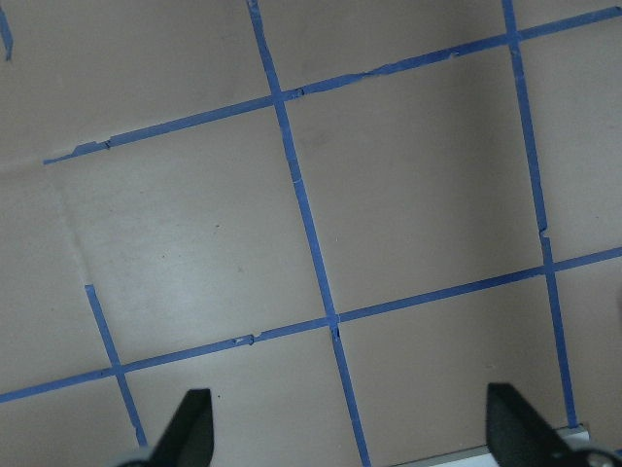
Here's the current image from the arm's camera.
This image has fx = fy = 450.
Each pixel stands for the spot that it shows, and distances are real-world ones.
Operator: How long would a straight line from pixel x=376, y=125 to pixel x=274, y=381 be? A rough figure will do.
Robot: They're about 12 inches apart.
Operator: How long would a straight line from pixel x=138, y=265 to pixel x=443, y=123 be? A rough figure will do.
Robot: They're about 14 inches apart.
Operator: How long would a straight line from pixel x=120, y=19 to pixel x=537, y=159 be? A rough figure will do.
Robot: They're about 17 inches apart.
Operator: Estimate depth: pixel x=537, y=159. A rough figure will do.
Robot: I'd estimate 18 inches.
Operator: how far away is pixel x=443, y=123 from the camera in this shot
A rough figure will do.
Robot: Its depth is about 18 inches.
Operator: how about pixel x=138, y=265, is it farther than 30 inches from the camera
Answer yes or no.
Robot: No.
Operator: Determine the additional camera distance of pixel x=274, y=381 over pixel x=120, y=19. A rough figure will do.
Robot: It's 3 inches deeper.
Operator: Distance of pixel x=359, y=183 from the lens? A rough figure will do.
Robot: About 18 inches from the camera.
